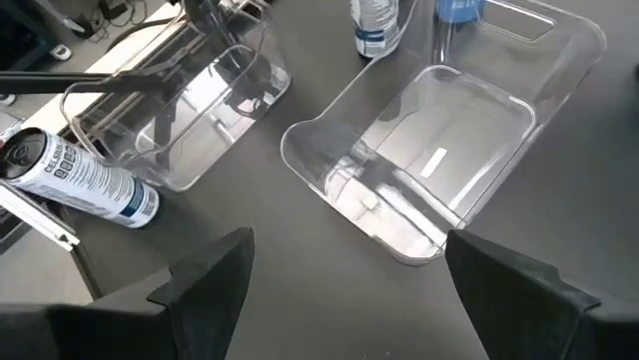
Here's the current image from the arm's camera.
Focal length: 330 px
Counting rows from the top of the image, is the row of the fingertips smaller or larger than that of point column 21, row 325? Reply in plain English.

The row number is smaller for the fingertips.

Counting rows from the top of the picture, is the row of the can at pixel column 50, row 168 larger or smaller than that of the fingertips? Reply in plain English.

The row number is smaller for the can at pixel column 50, row 168.

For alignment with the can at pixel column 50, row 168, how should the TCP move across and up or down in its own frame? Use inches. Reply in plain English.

You'd move 10.1 inches to the left and 1.4 inches down.

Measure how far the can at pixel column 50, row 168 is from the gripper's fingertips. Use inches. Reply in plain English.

12.4 inches away.

